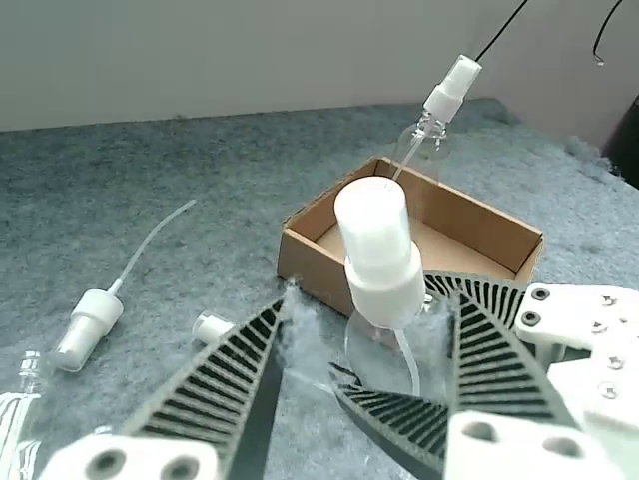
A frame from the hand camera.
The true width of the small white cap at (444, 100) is 1.8 cm.
